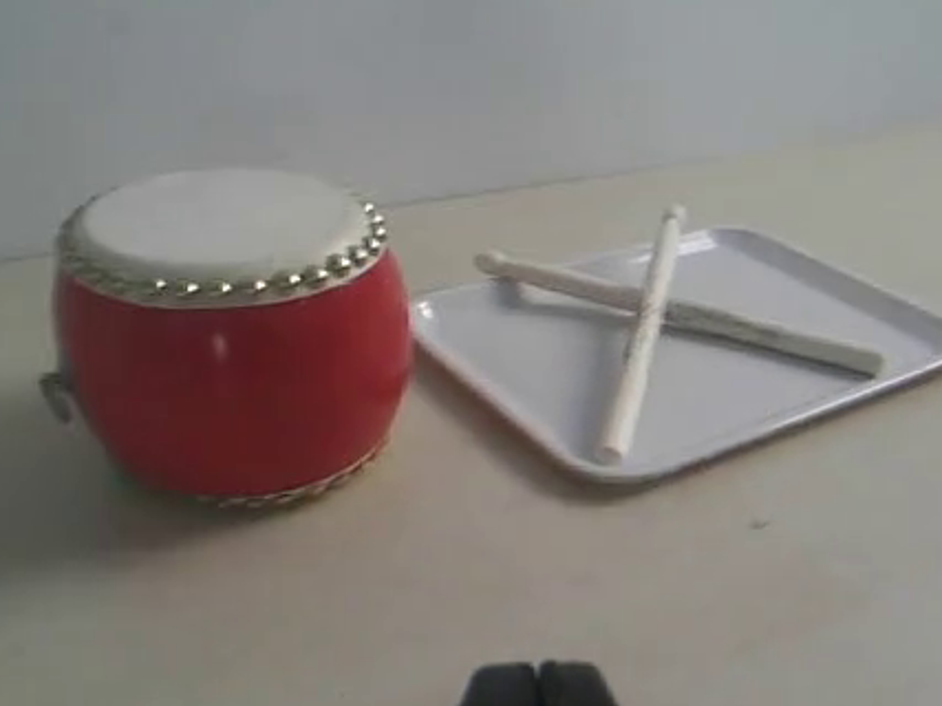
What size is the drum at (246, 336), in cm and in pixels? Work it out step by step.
Real size ≈ 13.5 cm
Edge pixels: (54, 316), (411, 354)
Size in the image = √((411 − 54)² + (354 − 316)²) = 359 px
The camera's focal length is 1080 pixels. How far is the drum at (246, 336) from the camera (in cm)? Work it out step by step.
Depth = focal length × real size ÷ size in the image = 1080 × 13.5 ÷ 359 = 40.6 cm
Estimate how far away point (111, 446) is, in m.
0.42
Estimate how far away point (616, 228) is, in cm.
70.3
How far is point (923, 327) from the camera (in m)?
0.59
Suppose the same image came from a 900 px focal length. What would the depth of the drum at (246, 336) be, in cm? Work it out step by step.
Depth = focal length × real size ÷ size in the image = 900 × 13.5 ÷ 359 = 33.8 cm
